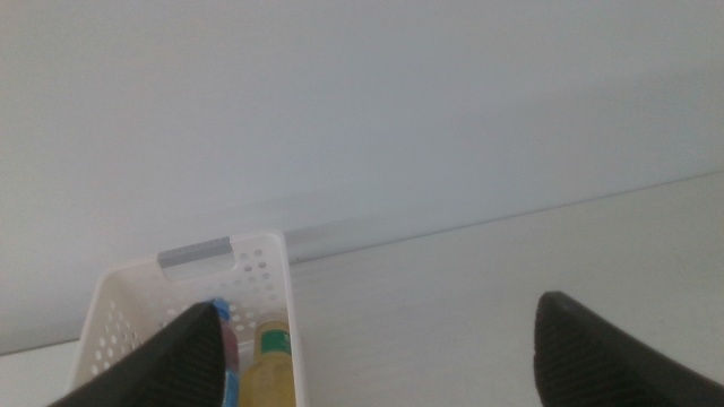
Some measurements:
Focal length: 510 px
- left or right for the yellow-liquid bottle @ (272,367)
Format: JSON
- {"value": "left"}
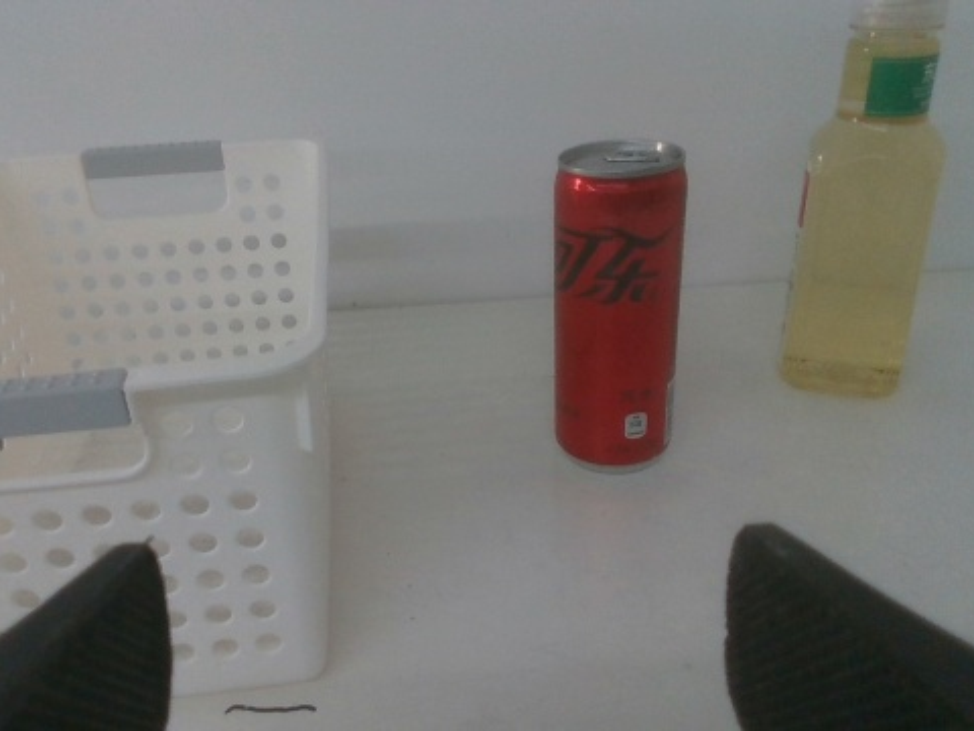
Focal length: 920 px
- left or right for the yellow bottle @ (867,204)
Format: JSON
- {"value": "right"}
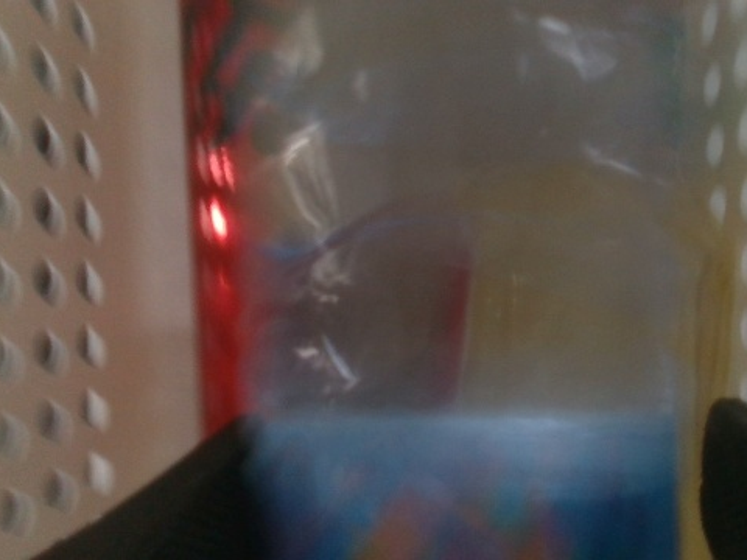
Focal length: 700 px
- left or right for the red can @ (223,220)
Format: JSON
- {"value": "left"}
